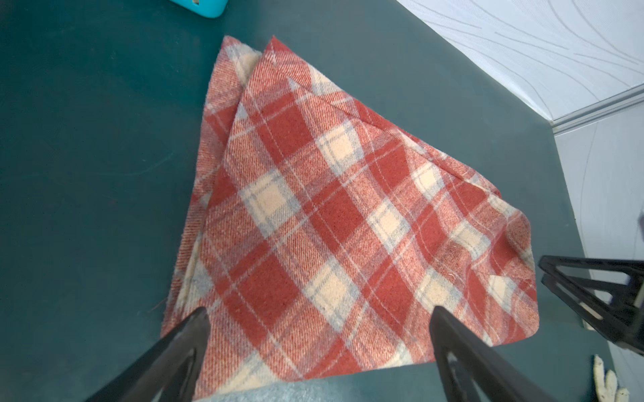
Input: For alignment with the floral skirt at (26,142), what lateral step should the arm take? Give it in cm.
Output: not in this picture
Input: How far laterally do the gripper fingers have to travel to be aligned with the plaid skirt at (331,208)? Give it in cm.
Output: 1.5 centimeters right
